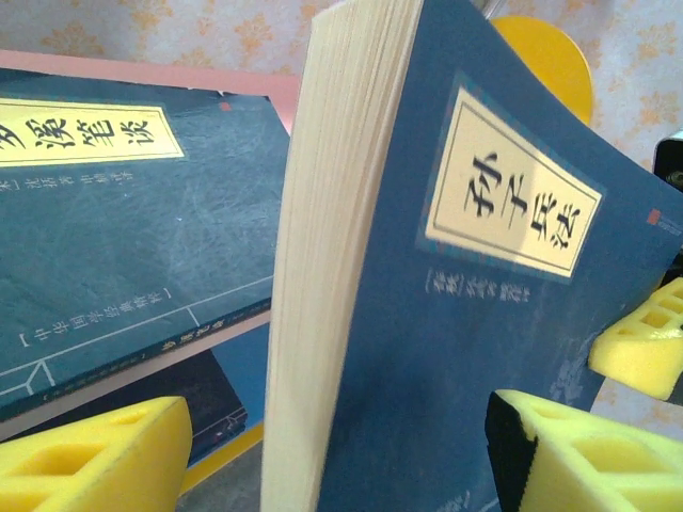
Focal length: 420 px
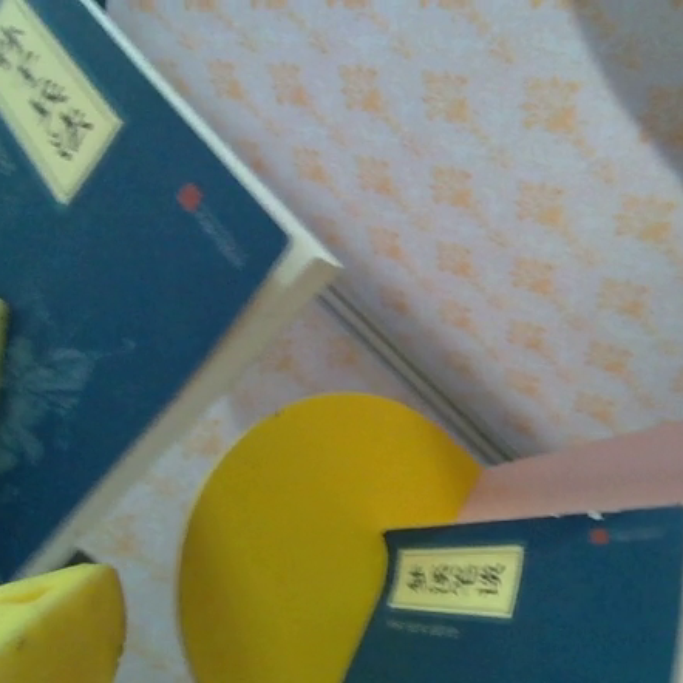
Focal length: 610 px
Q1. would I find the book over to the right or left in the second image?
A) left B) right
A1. A) left

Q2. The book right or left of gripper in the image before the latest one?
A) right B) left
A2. A) right

